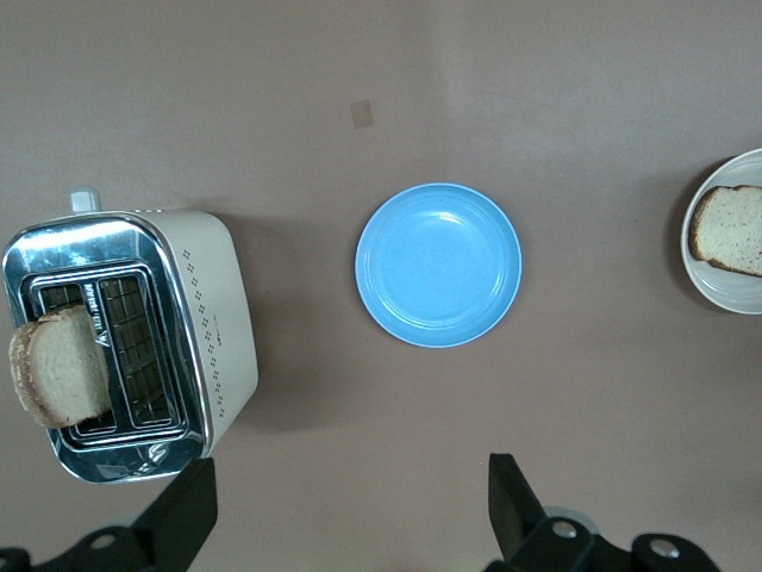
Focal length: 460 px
Question: Sorting the toaster at (155, 274) and the slice at (60, 370) by pixel row counted from the top, largest first, which ends up first in the list: the toaster at (155, 274) or the slice at (60, 370)?
Answer: the slice

Question: Of right or left, which half of the picture contains the toaster at (155, 274)?
Answer: left

Question: Suppose a robot must pull the toaster at (155, 274), not push it, so it lines up with the image centre. Which side of the toaster at (155, 274) should the gripper hold, right or left?
Answer: right

